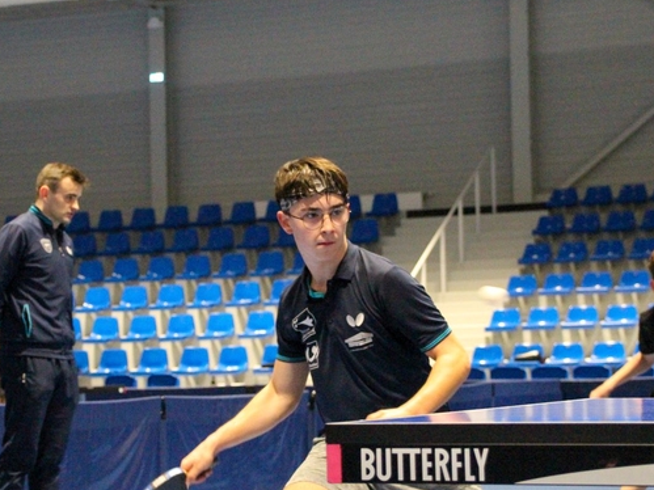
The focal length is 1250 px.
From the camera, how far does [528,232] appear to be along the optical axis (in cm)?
1834

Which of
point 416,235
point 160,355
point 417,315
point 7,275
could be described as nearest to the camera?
point 417,315

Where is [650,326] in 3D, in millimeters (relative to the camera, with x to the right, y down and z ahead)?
(1607, 408, 6263)

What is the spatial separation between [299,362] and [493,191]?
15244 mm

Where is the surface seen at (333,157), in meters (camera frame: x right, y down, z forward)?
(0.10, -1.41, 20.37)

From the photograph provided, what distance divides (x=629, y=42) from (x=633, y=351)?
19.6 feet

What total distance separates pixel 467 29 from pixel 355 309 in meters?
17.1

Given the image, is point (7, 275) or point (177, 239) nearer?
point (7, 275)

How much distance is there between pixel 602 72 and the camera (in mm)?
19252

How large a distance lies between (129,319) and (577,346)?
6.19 meters

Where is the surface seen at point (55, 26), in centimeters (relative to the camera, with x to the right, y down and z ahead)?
(-473, -381, 2177)

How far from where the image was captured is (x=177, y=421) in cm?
862

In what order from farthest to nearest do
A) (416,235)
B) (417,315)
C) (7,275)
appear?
(416,235)
(7,275)
(417,315)

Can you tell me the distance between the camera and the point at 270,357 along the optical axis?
15.2 m

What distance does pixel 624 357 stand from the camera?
14.6 meters

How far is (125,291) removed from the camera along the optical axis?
17.4m

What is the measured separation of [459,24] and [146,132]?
556 centimetres

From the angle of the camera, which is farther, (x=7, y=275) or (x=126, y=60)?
(x=126, y=60)

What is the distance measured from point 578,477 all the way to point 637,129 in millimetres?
17575

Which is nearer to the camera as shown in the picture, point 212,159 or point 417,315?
point 417,315

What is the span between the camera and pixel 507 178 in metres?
19.6

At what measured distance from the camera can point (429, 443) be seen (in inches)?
89.6

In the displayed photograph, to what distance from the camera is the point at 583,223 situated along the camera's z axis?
17342 mm
